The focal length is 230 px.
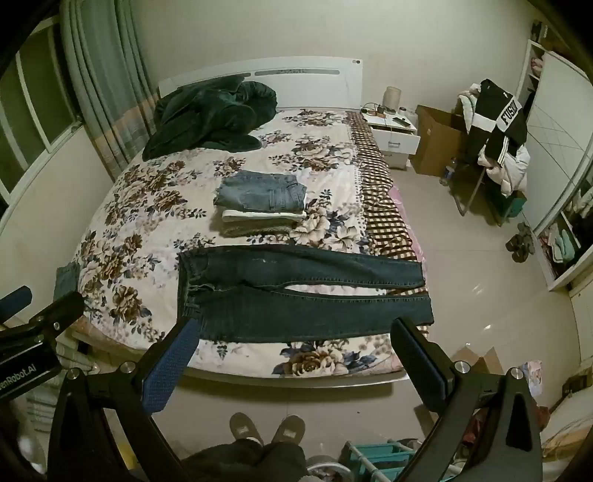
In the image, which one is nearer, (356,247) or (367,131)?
(356,247)

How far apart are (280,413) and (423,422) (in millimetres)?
838

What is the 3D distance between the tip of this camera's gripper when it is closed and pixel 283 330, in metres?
0.717

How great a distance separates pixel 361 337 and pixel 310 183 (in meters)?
0.813

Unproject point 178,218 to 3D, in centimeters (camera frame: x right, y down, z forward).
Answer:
(-61.7, -17.6, 108.7)

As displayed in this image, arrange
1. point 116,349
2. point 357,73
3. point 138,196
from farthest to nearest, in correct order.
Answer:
point 357,73
point 138,196
point 116,349

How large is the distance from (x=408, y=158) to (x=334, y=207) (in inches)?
71.24

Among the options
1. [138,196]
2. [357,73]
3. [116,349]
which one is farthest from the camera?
[357,73]

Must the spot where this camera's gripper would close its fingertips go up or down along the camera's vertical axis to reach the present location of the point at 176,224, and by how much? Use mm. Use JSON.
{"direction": "up", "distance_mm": 178}

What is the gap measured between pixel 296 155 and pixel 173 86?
5.781ft

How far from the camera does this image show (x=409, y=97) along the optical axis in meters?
1.784

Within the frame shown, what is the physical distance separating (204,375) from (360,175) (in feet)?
4.191

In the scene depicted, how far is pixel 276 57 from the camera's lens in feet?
5.115

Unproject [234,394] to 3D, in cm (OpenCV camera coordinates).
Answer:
(-34.8, 80.9, 107.6)

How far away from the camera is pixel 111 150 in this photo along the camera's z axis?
1355 mm

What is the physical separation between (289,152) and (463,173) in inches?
78.54

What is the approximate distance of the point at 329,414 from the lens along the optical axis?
99.5 centimetres

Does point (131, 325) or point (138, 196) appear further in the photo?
point (138, 196)

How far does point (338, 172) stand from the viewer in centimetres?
124.8

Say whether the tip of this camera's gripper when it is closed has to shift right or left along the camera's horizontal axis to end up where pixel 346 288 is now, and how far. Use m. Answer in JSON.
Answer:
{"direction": "right", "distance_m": 0.194}

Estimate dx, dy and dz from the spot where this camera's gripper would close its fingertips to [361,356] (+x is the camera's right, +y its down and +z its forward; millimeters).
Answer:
(236, 341, 610)

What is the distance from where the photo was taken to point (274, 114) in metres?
1.785

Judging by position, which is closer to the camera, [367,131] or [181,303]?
[181,303]

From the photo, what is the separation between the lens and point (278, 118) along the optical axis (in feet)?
5.724

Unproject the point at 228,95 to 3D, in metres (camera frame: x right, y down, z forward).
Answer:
(-0.499, -1.166, 1.366)

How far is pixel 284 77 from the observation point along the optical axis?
170.5 cm

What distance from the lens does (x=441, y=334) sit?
1202mm
